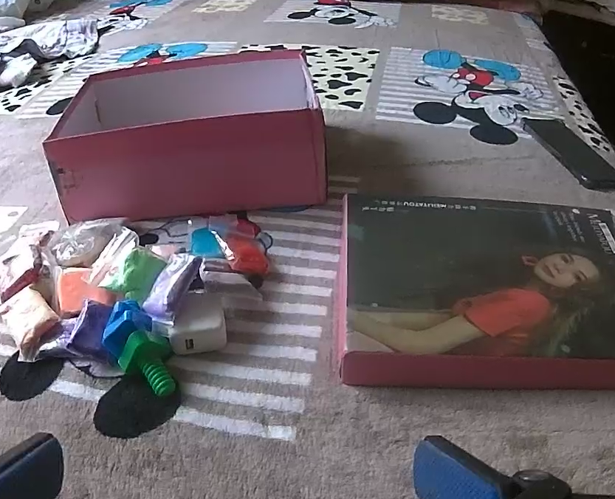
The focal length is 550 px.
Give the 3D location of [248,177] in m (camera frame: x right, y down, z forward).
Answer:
(-0.056, -0.070, 0.531)

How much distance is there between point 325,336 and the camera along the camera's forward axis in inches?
16.39

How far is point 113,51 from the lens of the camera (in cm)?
104.8

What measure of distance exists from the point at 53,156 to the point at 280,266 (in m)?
0.248

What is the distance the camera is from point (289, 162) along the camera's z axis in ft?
1.723

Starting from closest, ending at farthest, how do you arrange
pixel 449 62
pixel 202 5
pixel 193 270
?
pixel 193 270
pixel 449 62
pixel 202 5

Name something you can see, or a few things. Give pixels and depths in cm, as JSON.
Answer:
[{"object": "pink box lid", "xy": [502, 296], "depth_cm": 40.6}, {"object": "white charger", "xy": [199, 336], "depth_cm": 39.8}, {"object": "black phone", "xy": [576, 156], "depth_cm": 65.0}, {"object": "open pink box", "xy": [192, 148], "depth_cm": 50.5}]

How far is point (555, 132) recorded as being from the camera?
2.277 feet

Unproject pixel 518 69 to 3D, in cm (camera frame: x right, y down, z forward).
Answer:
(38.9, -33.4, 91.6)

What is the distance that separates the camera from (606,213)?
49.8 cm

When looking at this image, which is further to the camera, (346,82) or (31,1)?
(31,1)

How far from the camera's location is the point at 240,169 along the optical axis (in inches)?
20.65

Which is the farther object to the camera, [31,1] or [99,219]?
[31,1]

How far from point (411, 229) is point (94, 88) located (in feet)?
1.439

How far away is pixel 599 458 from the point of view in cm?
32.1

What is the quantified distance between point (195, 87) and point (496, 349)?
0.486 m

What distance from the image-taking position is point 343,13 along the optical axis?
3.841ft

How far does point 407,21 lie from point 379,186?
2.321ft
